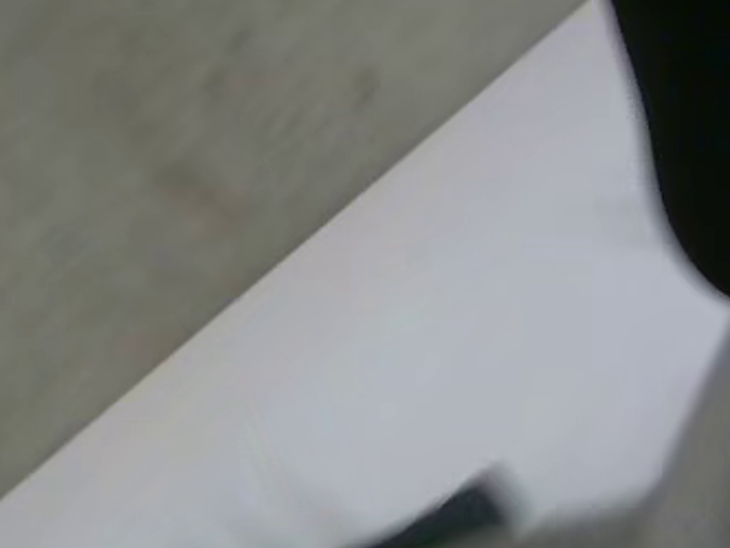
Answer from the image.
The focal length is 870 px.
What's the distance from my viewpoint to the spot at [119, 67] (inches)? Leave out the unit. 24.7
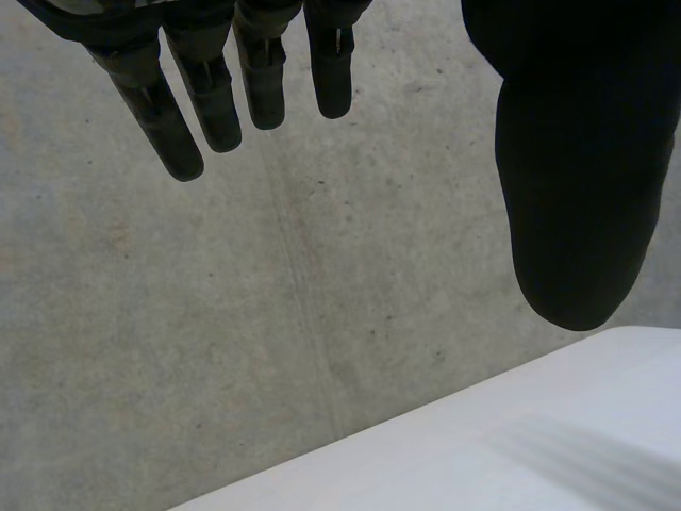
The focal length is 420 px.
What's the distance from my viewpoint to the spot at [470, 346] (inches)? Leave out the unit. 30.8
